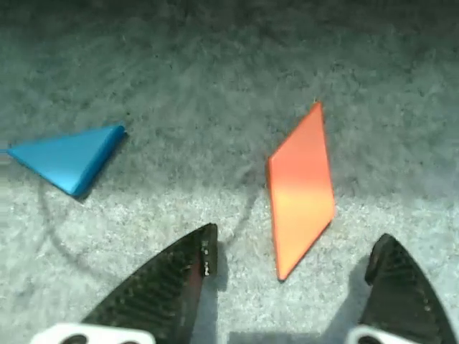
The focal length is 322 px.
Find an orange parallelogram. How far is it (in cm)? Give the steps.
Pixel: (302, 190)
Edges: (270, 194), (332, 188)
Size in the image = √((332 − 270)² + (194 − 188)²) = 62 px
Actual size ≈ 2.6 cm
Depth = focal length × actual size / size in the image = 322 × 2.6 / 62 = 13.5 cm
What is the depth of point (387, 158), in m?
0.147
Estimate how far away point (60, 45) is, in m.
0.151
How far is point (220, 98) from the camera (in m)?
0.149
